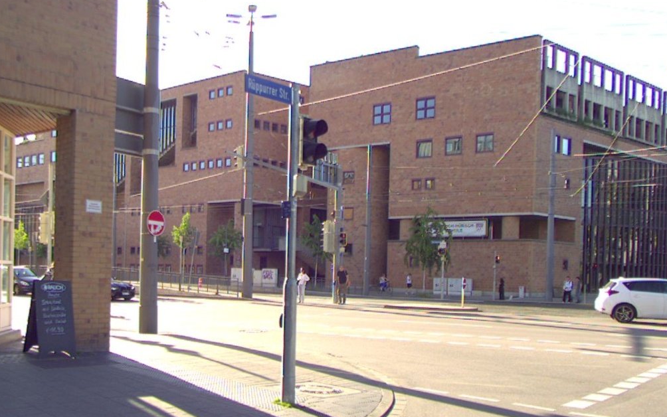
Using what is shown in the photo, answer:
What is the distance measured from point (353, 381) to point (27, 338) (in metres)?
5.06

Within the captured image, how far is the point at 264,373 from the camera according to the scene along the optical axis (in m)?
9.31

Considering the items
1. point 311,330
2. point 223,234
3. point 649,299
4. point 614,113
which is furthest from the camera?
point 614,113

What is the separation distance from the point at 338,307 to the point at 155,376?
61.4 ft

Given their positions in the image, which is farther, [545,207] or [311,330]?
[545,207]

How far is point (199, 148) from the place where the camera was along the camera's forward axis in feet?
230

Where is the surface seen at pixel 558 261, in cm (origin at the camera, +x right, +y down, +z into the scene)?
(1507, 368, 4886)

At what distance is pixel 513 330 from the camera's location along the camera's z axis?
1821cm

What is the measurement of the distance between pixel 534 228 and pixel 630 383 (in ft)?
176

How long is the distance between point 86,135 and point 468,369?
7.26 meters

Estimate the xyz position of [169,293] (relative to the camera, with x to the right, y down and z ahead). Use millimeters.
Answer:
(-9170, 4501, 35824)

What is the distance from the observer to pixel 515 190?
5704 cm

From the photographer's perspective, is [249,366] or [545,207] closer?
[249,366]

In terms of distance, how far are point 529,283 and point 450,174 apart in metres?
10.9

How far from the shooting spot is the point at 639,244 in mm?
63845

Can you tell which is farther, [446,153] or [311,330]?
[446,153]

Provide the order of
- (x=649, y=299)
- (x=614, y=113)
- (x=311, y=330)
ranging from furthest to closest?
(x=614, y=113), (x=649, y=299), (x=311, y=330)

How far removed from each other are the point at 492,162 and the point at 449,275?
9591 millimetres

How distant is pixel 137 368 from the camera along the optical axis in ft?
29.0

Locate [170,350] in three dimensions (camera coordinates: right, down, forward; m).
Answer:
(-2.72, 2.30, 10.67)

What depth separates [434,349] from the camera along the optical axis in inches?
547

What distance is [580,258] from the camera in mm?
60722

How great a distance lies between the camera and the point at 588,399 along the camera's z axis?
8724 millimetres
